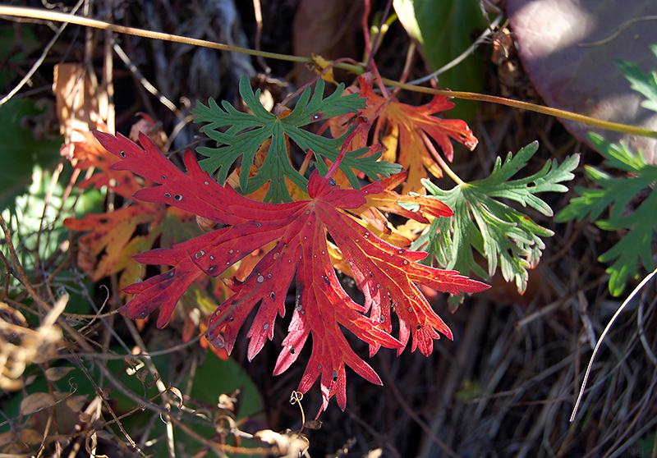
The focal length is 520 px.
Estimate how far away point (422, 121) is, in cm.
17.6
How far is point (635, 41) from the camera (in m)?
0.20
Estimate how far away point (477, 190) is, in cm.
16.8
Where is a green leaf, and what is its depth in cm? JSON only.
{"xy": [277, 132], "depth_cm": 14.6}
